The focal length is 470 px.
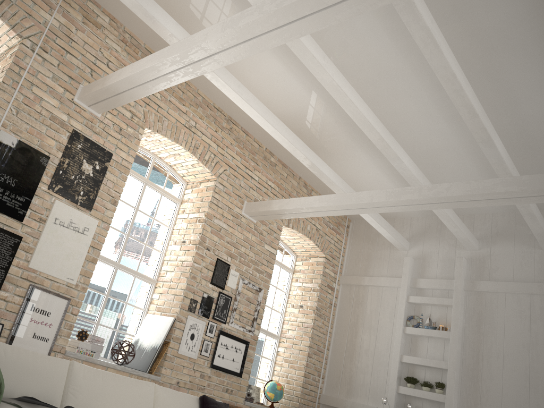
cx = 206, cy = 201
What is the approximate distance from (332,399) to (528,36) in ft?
21.0

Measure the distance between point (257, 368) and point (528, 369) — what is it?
4091 millimetres

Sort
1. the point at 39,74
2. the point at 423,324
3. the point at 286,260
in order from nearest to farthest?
the point at 39,74, the point at 423,324, the point at 286,260

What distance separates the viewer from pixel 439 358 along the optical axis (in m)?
7.57

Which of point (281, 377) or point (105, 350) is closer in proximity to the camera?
point (105, 350)

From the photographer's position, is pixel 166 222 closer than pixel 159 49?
No

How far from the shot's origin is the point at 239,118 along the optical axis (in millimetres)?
7366

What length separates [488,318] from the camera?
7.35 metres

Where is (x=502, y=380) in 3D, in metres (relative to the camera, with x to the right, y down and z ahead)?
(4.30, 2.59, 6.88)

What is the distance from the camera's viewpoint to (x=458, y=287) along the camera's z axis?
303 inches

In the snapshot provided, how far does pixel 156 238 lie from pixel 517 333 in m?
5.53

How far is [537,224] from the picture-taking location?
21.5 ft

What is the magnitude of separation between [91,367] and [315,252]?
5.95 meters

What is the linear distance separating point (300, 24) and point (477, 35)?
241cm

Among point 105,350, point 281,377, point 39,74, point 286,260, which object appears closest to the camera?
point 39,74

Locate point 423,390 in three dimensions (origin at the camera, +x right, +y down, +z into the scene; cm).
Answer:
(338, 296, 741)

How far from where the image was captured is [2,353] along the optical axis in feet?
11.3

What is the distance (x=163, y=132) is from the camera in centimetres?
639

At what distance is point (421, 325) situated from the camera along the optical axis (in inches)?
311

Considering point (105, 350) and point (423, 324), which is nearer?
point (105, 350)

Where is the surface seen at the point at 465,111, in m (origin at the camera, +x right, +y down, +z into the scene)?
(2.64, -0.92, 4.85)

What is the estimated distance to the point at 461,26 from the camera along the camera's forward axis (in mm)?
4733

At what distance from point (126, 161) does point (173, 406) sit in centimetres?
294
